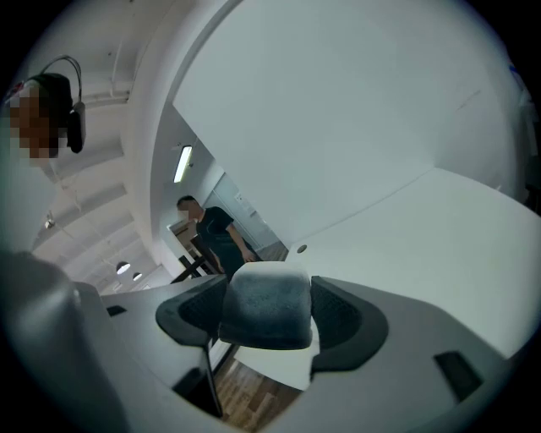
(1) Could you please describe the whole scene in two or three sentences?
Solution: This is a tilted, wide-angle view of an indoor space with white walls, a white ceiling and a large white surface on the right. In the foreground, dark gripper fingers are on either side of a grey-blue, blocky object. A person in dark clothing stands further back, and part of another person's head is visible at the upper left with the face pixelated.
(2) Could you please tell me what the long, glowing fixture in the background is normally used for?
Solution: Lighting the room
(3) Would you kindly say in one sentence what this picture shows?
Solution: A gripper with dark fingers has a dark grey-blue, blocky object between them near a white surface, with a person standing in the background.
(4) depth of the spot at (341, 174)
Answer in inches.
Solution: Its depth is about 19.8in.
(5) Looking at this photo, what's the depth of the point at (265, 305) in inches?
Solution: Looks like 3.1in.
